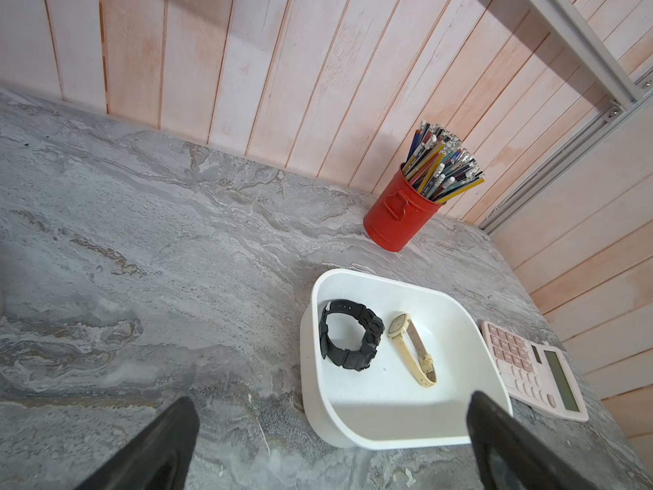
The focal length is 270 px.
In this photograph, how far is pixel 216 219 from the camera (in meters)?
0.36

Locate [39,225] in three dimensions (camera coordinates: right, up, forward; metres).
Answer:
(-0.266, 0.017, 0.260)

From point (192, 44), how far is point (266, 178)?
18.6 cm

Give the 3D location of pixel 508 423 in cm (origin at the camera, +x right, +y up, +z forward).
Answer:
(5.1, -4.7, 7.5)

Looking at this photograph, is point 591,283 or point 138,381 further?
point 591,283

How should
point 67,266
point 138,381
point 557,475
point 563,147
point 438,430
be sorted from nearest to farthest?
point 557,475 → point 138,381 → point 67,266 → point 438,430 → point 563,147

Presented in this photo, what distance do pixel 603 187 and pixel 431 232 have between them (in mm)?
389

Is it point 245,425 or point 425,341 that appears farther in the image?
point 425,341

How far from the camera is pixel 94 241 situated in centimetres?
27.2

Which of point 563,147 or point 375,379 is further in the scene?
point 563,147

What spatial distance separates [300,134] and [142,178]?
259 millimetres

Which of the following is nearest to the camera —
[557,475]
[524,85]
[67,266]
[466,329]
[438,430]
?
[557,475]

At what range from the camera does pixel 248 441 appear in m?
0.23

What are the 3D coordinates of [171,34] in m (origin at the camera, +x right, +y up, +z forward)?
(-0.199, 0.254, 0.363)

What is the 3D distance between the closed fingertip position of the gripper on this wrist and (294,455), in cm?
18.7

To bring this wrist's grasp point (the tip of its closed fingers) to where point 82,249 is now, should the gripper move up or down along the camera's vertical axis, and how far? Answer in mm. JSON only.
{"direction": "up", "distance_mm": 49}

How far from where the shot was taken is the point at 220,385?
244 mm

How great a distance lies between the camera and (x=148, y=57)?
0.37 m

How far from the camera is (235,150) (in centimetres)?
48.7

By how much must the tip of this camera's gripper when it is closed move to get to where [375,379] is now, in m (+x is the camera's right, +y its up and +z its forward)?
(0.054, -0.093, 0.218)

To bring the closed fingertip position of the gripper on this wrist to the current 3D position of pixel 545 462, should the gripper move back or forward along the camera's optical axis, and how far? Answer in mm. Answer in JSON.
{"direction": "back", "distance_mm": 32}

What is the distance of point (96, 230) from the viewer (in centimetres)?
28.0

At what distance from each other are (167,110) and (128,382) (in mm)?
365

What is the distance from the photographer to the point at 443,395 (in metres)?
0.34

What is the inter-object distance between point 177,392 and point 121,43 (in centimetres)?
40.1

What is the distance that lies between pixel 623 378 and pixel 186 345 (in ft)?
2.61

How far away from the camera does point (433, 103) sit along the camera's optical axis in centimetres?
50.7
